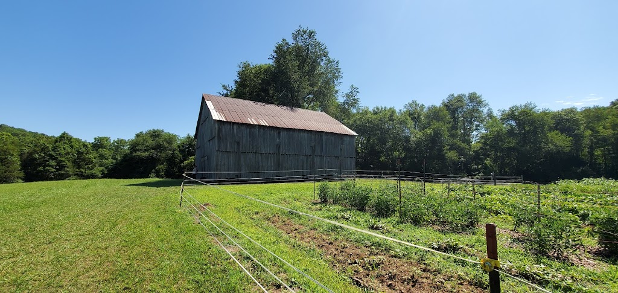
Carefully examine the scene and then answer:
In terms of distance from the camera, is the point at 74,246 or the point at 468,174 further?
the point at 468,174

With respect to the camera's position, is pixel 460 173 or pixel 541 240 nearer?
pixel 541 240

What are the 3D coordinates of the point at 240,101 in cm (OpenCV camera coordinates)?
(-743, -491, 2759)

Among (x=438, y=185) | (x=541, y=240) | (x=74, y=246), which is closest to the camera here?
(x=541, y=240)

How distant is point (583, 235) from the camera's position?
18.9 feet

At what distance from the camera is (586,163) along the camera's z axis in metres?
39.4

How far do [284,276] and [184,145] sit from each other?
41.6 m

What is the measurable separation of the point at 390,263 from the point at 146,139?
46.9m

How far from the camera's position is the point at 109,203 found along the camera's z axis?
11.4 m

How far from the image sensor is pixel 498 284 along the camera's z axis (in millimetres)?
2086

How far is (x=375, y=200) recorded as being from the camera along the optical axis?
8.62 metres

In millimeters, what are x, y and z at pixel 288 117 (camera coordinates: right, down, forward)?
(-2278, -3169, 27844)

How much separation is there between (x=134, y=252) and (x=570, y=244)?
879 cm

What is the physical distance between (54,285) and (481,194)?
1365cm

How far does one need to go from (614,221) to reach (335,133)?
2373cm

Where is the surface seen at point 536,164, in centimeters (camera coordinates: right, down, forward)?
(3526, 272, 3950)

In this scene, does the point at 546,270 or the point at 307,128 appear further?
the point at 307,128

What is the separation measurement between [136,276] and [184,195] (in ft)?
31.3

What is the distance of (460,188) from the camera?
39.9 feet

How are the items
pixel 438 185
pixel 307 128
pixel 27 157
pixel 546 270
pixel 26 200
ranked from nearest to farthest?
pixel 546 270 → pixel 26 200 → pixel 438 185 → pixel 307 128 → pixel 27 157

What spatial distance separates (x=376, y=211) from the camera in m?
8.44

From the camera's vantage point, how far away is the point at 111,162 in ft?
146

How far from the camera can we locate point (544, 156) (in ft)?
129
